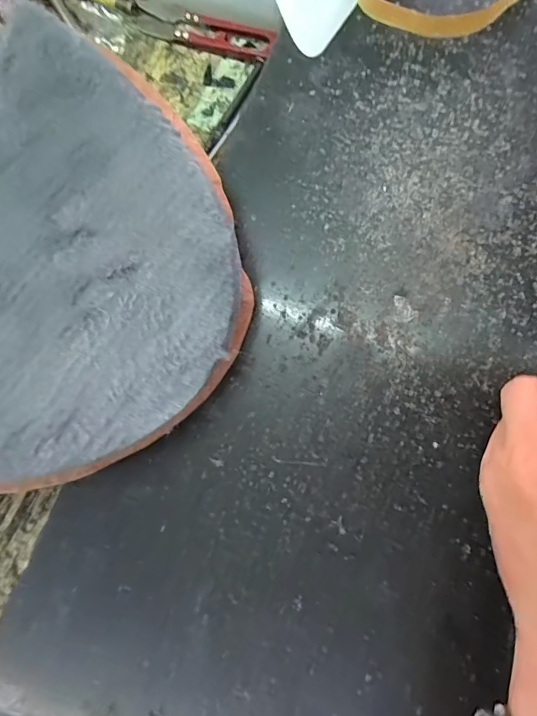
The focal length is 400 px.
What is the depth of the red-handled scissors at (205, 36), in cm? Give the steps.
Edge pixels: (136, 17), (270, 50)
Actual size across the view: about 9.4 cm
Apparent size = sqrt((270 - 136)^2 + (50 - 17)^2) = 138 px
Depth = focal length * actual size / apparent size = 400 * 9.4 / 138 = 27.2 cm
